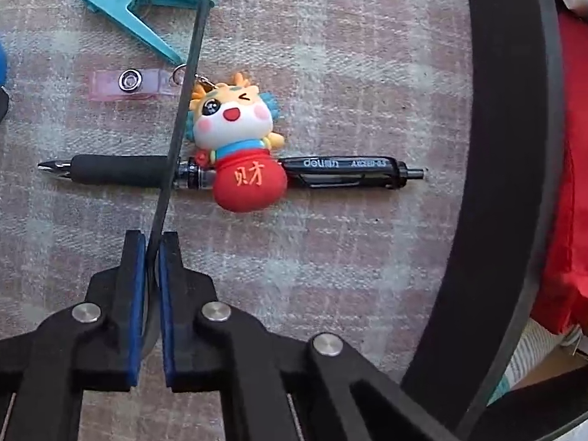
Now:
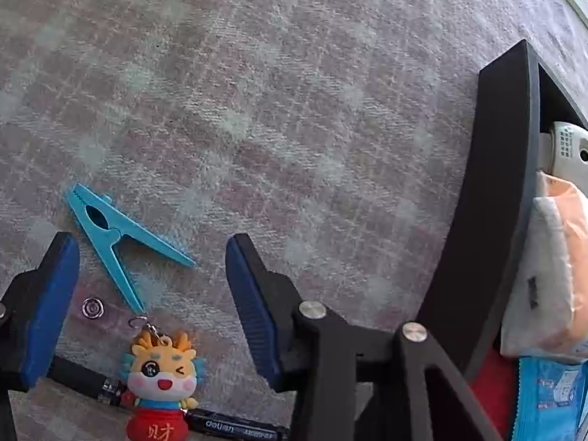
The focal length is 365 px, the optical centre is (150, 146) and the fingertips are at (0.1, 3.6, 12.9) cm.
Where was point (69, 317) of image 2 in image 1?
[116, 106]
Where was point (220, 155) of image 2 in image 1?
out of view
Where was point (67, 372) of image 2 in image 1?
[131, 169]
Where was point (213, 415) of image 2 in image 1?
[309, 158]
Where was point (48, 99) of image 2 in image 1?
out of view
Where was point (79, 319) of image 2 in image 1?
[124, 103]
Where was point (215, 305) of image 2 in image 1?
[257, 37]
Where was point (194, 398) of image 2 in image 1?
[278, 135]
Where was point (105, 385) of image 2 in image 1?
[176, 166]
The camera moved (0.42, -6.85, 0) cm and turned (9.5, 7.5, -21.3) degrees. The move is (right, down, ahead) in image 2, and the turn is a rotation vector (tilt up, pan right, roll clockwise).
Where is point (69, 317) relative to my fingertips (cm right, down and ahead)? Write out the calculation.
Match in image 1: (116, 106)
Lens distortion: too large to triangulate
Estimated depth: about 13.4 cm
Right of the camera: about -3.3 cm
Down from the camera: about 7.0 cm
Offset = (right, down, depth) - fingertips = (-3.3, 7.0, 13.4) - (0.1, 3.6, 12.9) = (-3.4, 3.4, 0.5) cm
If I closed now, would that point be between the fingertips? no
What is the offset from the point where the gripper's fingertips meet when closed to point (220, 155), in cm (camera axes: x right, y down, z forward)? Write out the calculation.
Match in image 1: out of view, so can't triangulate
Estimated depth: about 14.9 cm
Right of the camera = (x - centre x) * depth / focal length = (220 - 150) * 14.9 / 365 = 2.9 cm
Down from the camera = (y - centre y) * depth / focal length = (155 - 146) * 14.9 / 365 = 0.4 cm
Offset = (right, down, depth) - fingertips = (2.9, 0.4, 14.9) - (0.1, 3.6, 12.9) = (2.8, -3.2, 2.0) cm
If I closed now, would that point be between the fingertips? no
